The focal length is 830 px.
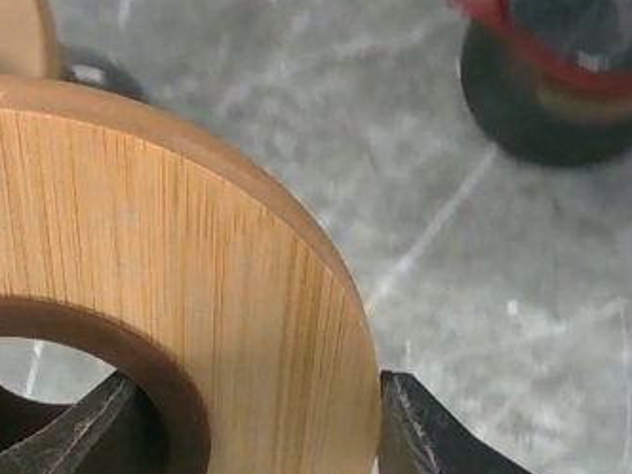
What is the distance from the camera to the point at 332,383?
131 mm

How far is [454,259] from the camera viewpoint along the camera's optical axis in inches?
14.50

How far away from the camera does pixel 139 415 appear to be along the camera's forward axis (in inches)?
5.13

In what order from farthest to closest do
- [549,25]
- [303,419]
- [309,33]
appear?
1. [309,33]
2. [549,25]
3. [303,419]

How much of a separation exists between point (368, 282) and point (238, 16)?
0.452ft

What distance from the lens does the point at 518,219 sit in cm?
36.4

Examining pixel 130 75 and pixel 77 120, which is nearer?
pixel 77 120

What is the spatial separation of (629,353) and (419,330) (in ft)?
0.29

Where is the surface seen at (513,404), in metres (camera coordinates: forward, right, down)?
(0.361, 0.086, 0.074)

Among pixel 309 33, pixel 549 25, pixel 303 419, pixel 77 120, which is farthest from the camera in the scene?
pixel 309 33

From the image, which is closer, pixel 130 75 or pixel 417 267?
pixel 417 267

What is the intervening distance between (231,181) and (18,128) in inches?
1.13

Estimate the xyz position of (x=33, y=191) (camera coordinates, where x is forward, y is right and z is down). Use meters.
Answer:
(0.112, -0.038, -0.006)

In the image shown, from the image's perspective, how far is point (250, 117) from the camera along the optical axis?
1.269ft

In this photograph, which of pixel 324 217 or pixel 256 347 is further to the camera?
pixel 324 217

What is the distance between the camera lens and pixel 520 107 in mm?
311

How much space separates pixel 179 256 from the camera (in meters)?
0.12

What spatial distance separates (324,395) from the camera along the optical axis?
132mm

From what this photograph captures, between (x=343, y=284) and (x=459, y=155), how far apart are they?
25.7 centimetres

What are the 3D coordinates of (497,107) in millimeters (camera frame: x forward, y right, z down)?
(336, 73, -51)

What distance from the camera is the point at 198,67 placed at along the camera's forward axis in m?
0.39

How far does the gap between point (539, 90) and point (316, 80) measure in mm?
132

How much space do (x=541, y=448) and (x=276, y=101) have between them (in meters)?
0.20
